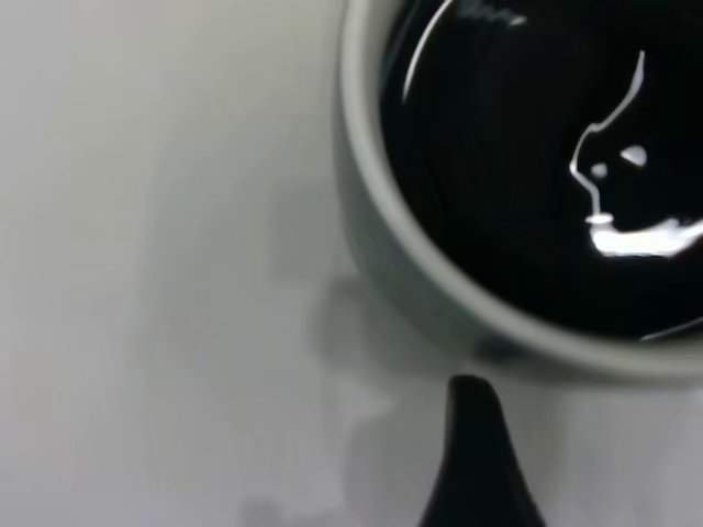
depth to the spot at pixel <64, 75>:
21.1cm
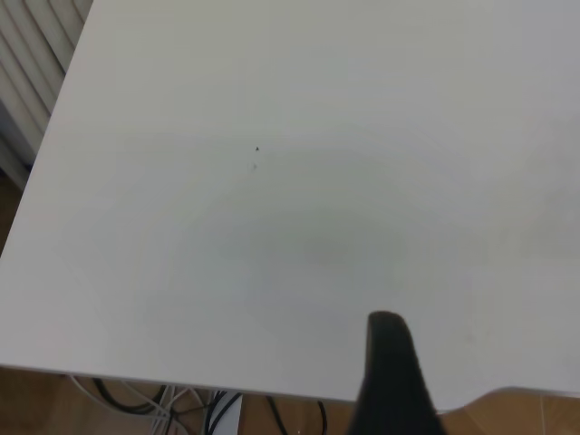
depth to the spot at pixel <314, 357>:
46.1cm
